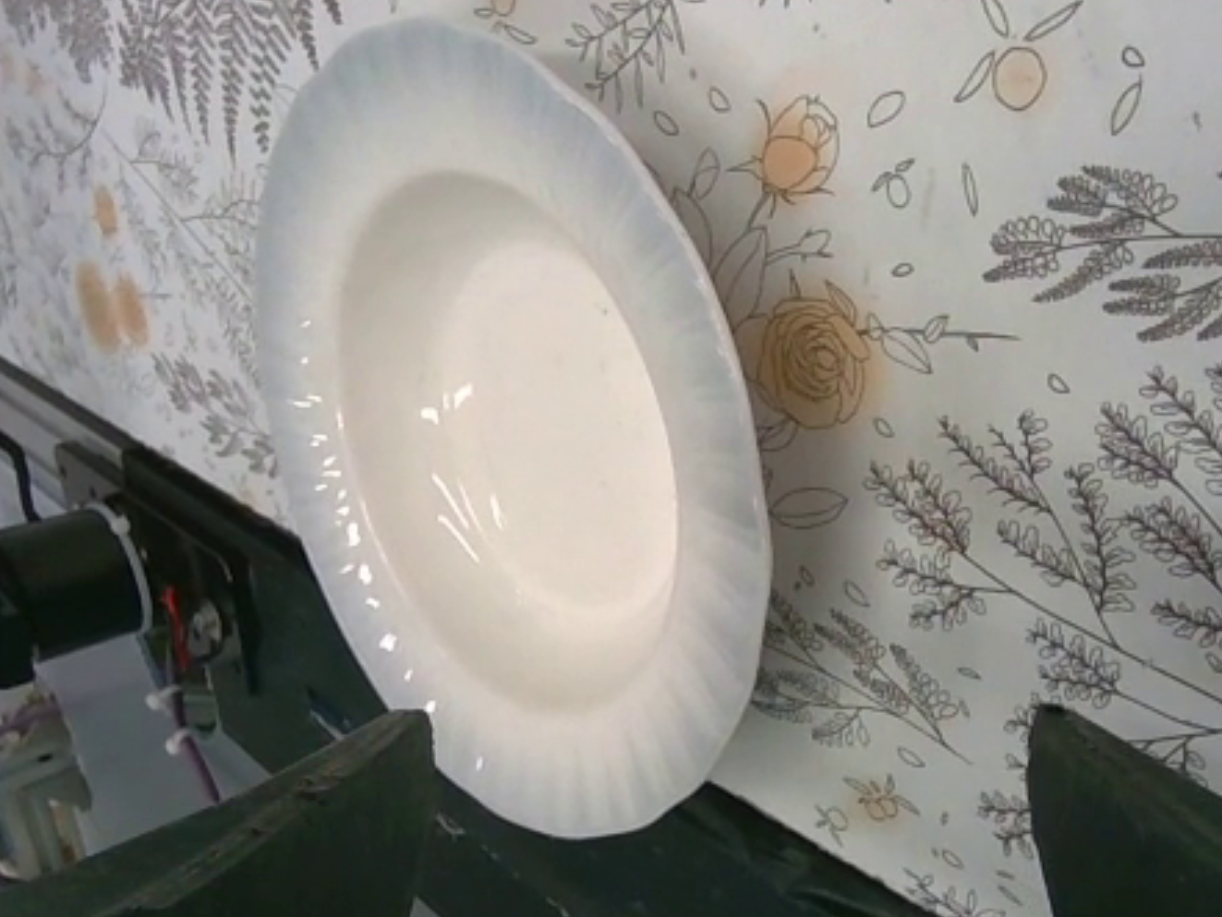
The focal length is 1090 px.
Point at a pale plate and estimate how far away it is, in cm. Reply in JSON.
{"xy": [502, 383], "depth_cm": 27.2}
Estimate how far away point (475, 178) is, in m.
0.224
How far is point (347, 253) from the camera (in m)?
0.261
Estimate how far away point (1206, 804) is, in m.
0.105
